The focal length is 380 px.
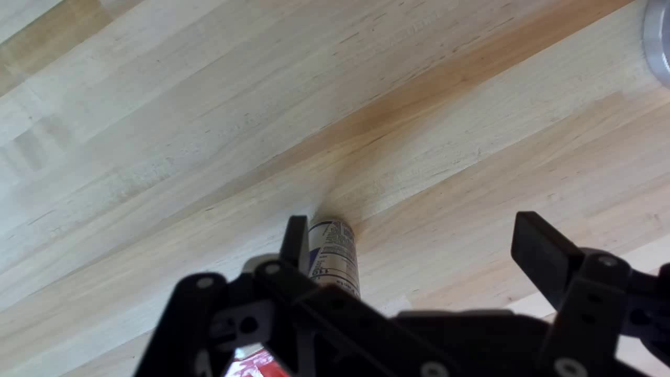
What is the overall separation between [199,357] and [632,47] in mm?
420

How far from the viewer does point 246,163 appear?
0.37 m

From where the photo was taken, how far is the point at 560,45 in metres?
0.34

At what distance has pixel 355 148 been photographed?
0.37m

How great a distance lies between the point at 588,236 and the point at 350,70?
298 mm

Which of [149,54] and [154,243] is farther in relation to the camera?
[154,243]

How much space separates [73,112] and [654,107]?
539mm

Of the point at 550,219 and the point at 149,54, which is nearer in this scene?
the point at 149,54

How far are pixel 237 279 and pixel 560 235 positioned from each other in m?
0.11

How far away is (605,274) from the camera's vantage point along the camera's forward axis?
0.11m

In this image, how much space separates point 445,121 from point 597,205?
18.2 centimetres

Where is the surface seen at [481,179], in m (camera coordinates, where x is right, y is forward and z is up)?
(0.141, 0.379, 0.010)

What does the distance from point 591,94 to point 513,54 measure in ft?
0.28

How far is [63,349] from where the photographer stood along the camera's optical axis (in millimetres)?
445

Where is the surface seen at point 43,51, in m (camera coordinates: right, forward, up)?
(-0.260, 0.339, 0.123)

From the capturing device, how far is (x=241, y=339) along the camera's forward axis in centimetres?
11.6

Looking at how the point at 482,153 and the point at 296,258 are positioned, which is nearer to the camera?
the point at 296,258

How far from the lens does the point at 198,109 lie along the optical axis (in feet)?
1.17

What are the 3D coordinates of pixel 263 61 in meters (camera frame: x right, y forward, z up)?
(-0.067, 0.342, 0.115)

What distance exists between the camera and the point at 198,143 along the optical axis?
36.6cm

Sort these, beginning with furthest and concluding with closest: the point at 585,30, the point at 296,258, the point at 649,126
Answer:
the point at 649,126 → the point at 585,30 → the point at 296,258

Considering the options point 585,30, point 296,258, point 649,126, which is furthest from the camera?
point 649,126

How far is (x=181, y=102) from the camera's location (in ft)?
1.16
